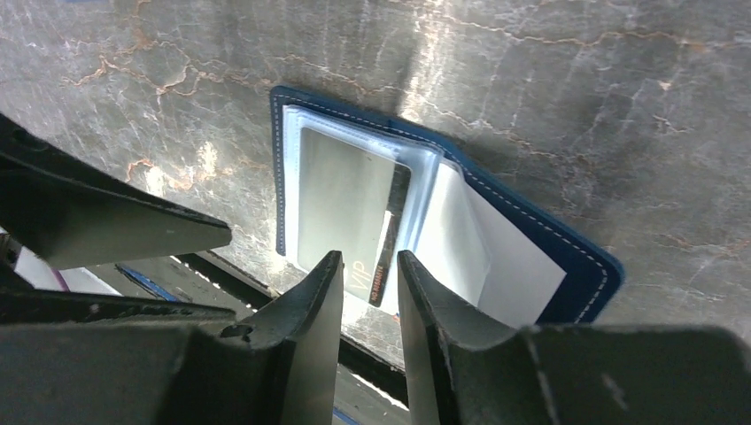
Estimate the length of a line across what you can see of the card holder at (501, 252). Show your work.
True size ≈ 16.3 cm
Edges: (274, 153), (596, 314)
Size in pixels = √((596 - 274)² + (314 - 153)²) = 360 px
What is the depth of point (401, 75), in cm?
14.6
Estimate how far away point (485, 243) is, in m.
0.156
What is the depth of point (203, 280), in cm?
30.5
